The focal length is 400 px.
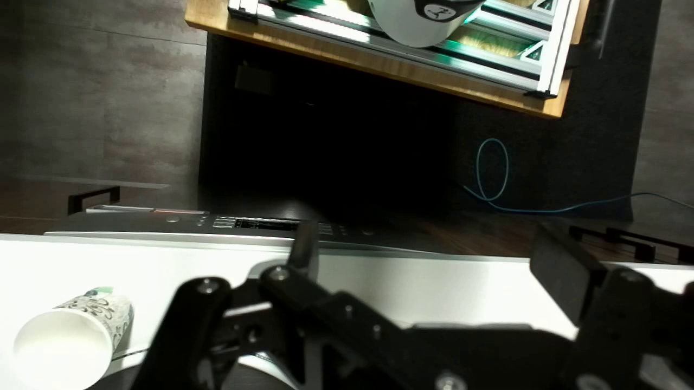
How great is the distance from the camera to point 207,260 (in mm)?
532

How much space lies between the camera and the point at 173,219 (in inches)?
25.42

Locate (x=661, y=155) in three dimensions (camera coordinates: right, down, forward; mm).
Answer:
(1484, -198, 1899)

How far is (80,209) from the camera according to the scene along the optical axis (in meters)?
0.712

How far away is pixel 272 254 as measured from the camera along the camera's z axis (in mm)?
556

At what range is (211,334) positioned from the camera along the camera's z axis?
3.57 inches

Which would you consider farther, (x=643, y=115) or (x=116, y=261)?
(x=643, y=115)

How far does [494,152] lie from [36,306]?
1.622 metres

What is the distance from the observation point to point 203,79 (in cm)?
144.3

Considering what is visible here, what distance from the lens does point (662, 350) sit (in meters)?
0.114

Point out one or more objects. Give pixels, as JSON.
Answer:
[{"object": "lid", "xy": [249, 378]}]

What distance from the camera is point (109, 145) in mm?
1413

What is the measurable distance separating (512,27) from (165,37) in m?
1.214

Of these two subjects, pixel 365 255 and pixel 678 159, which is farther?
pixel 678 159

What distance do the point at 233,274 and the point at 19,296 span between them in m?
0.258

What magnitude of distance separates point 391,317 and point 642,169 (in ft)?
6.116

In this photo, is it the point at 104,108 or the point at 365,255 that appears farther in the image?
the point at 104,108

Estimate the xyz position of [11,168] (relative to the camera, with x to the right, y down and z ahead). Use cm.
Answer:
(-115.8, -9.8, 136.4)
